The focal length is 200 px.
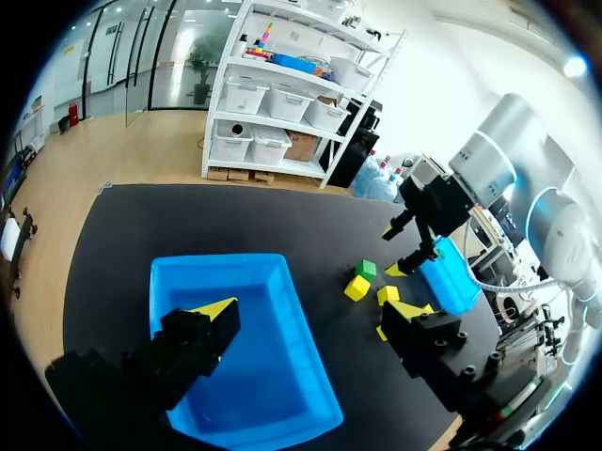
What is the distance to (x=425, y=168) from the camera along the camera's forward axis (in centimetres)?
274.2

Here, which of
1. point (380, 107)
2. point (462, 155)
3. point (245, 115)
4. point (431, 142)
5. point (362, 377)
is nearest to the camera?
point (462, 155)

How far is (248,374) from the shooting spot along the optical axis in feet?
0.632

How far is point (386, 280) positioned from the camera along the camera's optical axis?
399mm

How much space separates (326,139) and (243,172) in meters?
0.874

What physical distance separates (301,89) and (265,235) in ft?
5.523

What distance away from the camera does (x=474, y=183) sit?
0.633ft

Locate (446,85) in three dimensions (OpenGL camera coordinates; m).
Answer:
(2.056, 2.187, -1.835)

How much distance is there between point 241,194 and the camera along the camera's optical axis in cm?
39.5

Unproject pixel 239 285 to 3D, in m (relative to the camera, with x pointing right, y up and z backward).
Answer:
(-0.102, -0.080, -0.266)

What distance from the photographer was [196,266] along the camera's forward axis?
0.202 m

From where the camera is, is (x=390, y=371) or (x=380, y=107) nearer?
(x=390, y=371)

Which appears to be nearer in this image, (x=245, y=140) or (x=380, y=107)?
(x=245, y=140)

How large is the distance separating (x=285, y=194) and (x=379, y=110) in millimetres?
1694

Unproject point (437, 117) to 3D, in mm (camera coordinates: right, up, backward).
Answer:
(2003, 1755, -2261)

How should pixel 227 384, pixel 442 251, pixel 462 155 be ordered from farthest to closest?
pixel 442 251, pixel 462 155, pixel 227 384

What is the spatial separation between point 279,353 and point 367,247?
0.306m

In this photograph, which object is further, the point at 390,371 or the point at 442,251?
the point at 442,251

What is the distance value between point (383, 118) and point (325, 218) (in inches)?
94.90

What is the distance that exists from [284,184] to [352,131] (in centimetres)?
75.1

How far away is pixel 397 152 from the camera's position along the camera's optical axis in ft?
8.569

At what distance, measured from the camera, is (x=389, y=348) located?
0.948 ft

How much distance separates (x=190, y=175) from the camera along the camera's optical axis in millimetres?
1351
